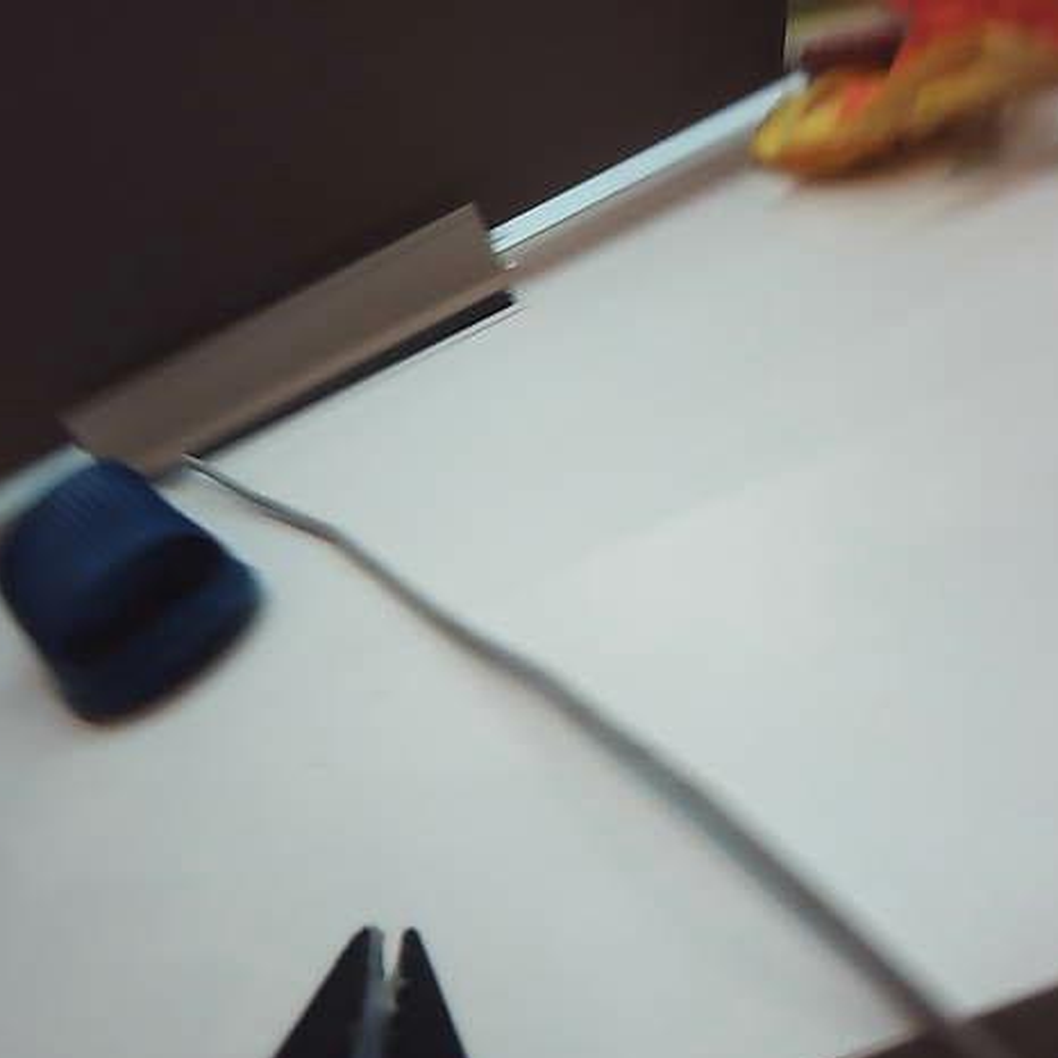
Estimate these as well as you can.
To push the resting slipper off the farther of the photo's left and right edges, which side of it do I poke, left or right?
Left
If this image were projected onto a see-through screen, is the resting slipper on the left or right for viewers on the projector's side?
Left
